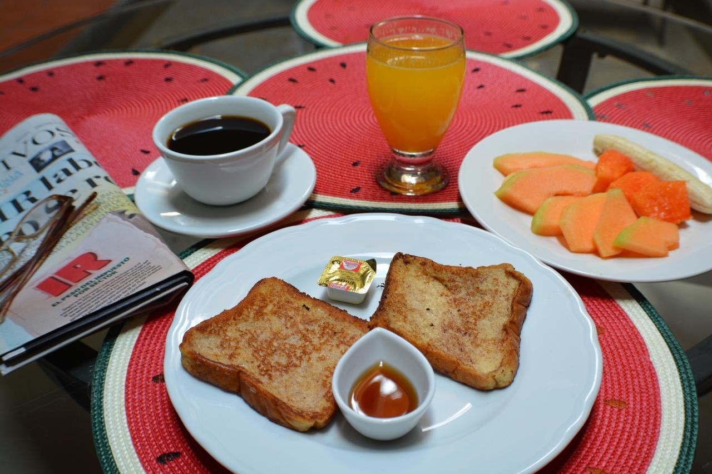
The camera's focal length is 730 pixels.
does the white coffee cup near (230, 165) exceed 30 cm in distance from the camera yes
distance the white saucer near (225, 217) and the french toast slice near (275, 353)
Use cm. 15.1
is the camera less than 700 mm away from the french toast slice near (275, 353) yes
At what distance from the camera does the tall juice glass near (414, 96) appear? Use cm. 57.0
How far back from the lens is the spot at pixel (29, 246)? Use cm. 54.0
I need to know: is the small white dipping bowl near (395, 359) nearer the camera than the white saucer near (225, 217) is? yes
